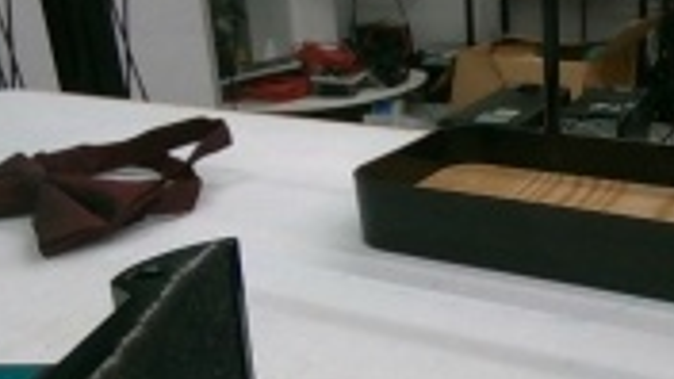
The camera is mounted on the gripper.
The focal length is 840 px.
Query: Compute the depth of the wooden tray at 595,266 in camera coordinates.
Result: 11.5 inches, roughly.
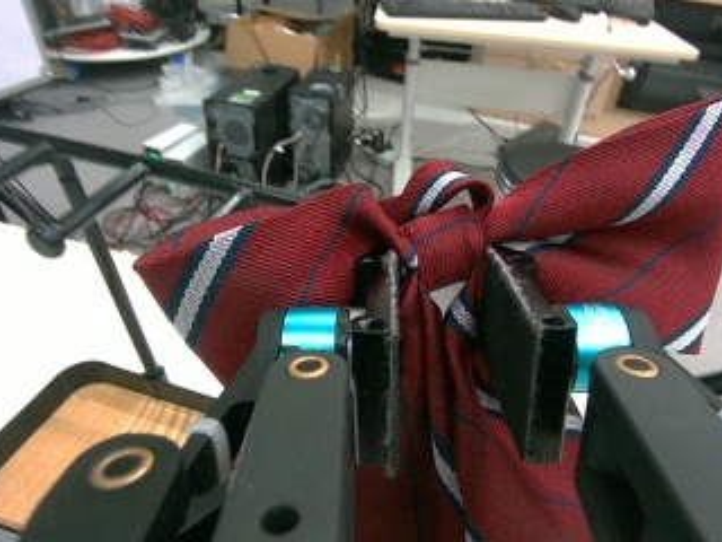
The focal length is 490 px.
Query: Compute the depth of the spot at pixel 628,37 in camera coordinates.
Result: 46.9 inches, roughly.
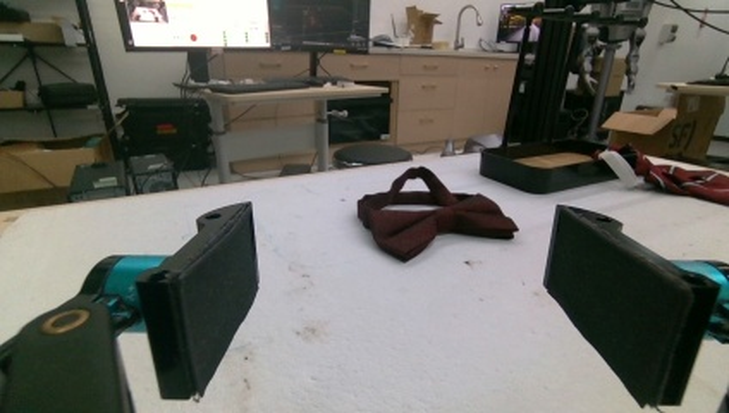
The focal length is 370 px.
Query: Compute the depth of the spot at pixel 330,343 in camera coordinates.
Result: 7.5 inches, roughly.
